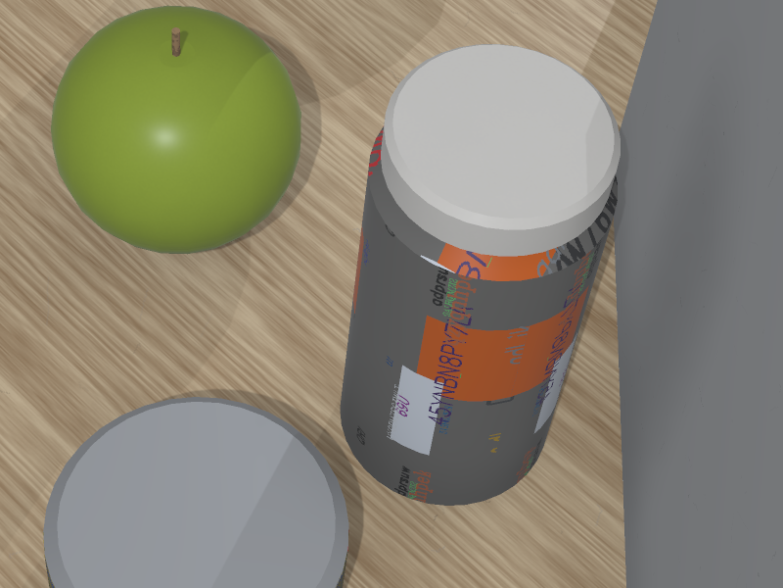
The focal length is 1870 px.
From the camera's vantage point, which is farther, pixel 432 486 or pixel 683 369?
pixel 432 486

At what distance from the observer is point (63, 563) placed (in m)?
0.510

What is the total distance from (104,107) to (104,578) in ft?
0.471

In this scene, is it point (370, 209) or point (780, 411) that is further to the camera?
point (370, 209)

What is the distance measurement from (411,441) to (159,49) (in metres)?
0.142

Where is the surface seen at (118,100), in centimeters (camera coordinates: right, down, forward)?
(-8.2, -5.8, 56.1)

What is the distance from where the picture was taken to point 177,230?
0.574 metres

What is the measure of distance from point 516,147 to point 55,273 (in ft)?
0.658

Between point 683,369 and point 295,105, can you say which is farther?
point 295,105

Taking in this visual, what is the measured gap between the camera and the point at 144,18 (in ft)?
1.899

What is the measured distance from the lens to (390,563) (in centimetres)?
55.7

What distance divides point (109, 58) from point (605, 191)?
0.181m

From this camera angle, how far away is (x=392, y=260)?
478 millimetres

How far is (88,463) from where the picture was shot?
528 mm

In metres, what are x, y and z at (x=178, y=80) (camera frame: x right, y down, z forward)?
(-0.064, -0.064, 0.561)

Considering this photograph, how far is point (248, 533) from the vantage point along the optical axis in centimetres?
52.0

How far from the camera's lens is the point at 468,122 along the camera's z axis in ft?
1.532
